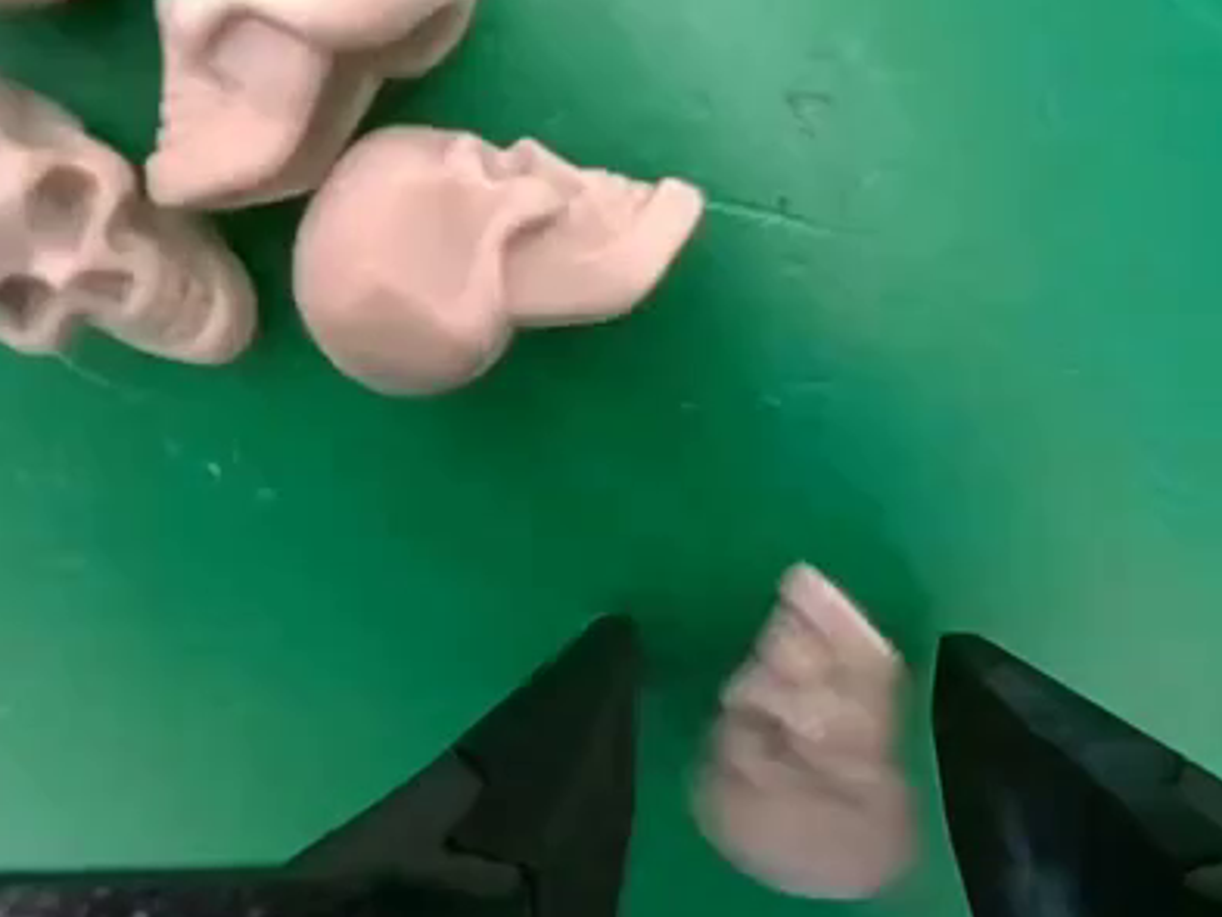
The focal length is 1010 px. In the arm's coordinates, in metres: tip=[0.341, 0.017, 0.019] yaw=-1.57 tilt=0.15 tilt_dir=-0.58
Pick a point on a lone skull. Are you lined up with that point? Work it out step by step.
Lone skull: at (782, 663)
Going straight down, the gripper lands at: (788, 673)
Error right in the picture ≈ -0.001 m
Error up in the picture ≈ 0.003 m
Picture right, in the arm's axes = (cos(yaw), sin(yaw)) = (cos(-1.57), sin(-1.57)) = (0.001, -1.000)
Picture up, in the arm's axes = (-sin(yaw), cos(yaw)) = (1.000, 0.001)
Move = error right × picture right + error up × picture up = -0.001 × (0.001, -1.000) + 0.003 × (1.000, 0.001) = (0.003, 0.001) m
New position = tip + move = (0.341, 0.017) + (0.003, 0.001) = (0.344, 0.018) m
Distance to move = √(0.003² + 0.001²) = 0.003 m
Lined up (within 0.02 m)? 0.003 < 0.02, so yes
